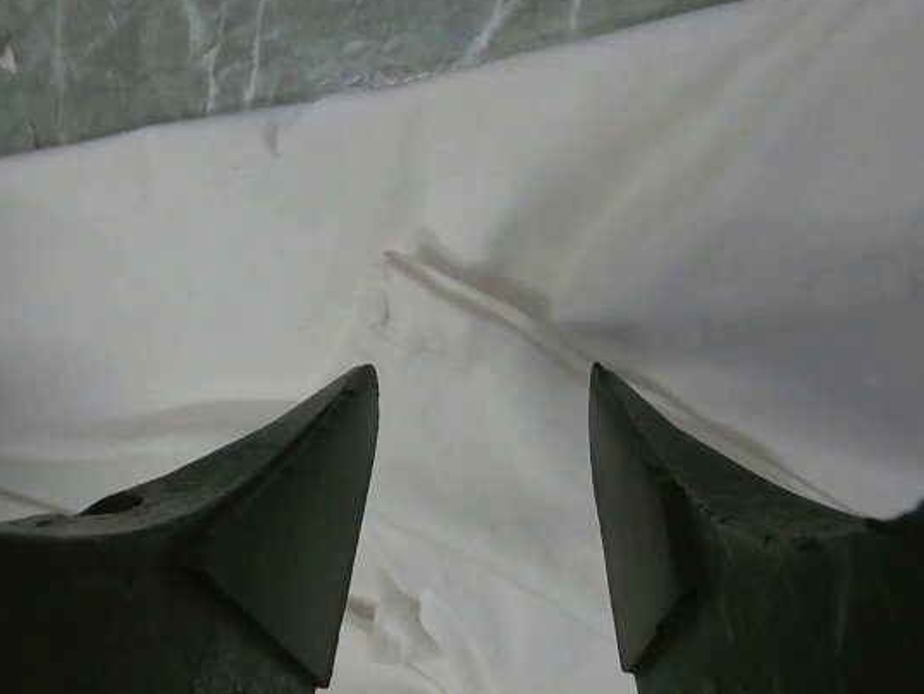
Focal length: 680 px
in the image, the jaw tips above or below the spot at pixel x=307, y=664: Above.
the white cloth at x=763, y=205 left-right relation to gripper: Right.
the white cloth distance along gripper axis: 4.1 cm.
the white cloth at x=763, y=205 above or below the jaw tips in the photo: Above.
